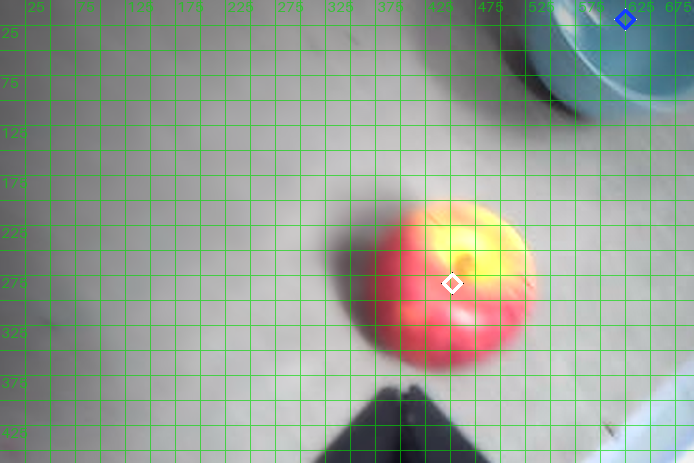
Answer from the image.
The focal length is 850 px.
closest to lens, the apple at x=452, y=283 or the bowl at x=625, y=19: the apple
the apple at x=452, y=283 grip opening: 8 cm
